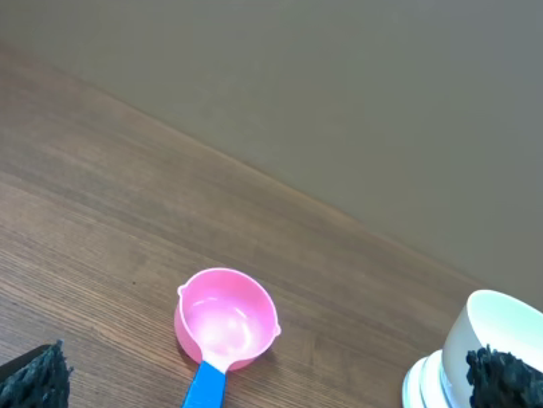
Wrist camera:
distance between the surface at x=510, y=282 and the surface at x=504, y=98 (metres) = 0.285
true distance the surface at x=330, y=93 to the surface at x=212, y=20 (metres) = 0.177
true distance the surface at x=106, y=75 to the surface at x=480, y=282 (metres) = 0.625
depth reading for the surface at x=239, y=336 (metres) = 0.329
